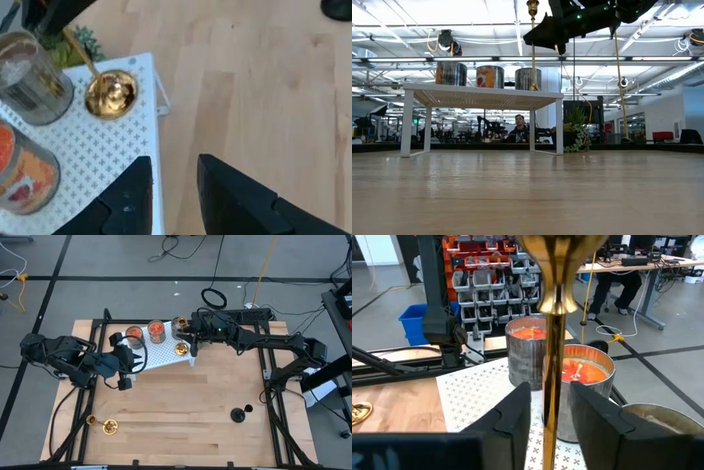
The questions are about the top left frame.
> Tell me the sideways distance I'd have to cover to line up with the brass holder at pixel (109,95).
I'd say 0.047 meters left.
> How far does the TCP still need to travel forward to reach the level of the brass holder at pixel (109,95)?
It's 0.279 meters.
